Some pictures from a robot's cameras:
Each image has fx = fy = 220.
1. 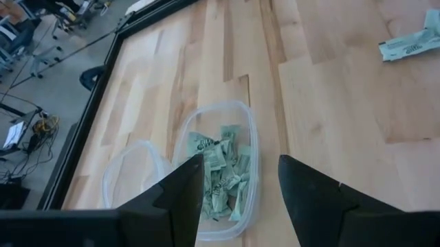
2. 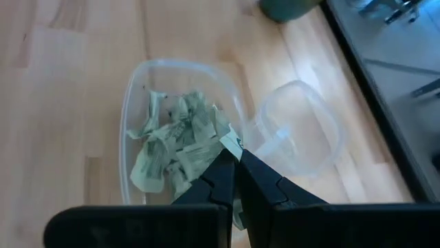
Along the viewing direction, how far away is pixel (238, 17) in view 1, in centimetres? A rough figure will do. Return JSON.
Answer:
{"result_cm": 41}
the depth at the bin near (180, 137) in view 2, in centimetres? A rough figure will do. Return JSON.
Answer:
{"result_cm": 19}
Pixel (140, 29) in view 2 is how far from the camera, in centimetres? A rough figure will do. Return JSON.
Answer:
{"result_cm": 25}
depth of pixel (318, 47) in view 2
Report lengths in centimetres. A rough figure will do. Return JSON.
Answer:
{"result_cm": 38}
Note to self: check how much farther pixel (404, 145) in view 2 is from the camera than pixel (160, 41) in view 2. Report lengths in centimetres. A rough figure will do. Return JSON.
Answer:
{"result_cm": 8}
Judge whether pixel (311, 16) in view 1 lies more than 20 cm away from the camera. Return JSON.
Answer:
{"result": true}
